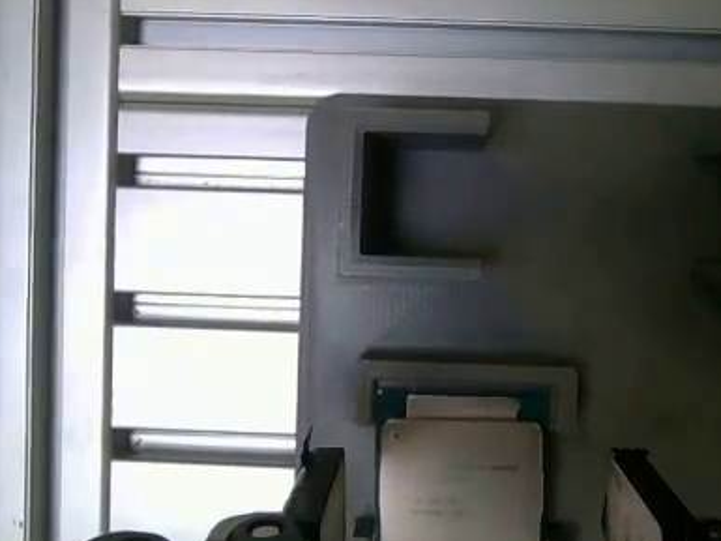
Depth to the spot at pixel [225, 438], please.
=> It's about 22.0 centimeters away.
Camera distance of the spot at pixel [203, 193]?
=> Close to 21.4 centimeters.
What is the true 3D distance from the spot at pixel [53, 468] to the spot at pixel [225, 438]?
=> Approximately 5.3 centimeters.
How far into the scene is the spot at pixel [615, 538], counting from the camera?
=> I'd estimate 14.4 centimeters.
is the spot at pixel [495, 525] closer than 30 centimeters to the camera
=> yes
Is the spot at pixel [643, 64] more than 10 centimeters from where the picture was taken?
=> yes
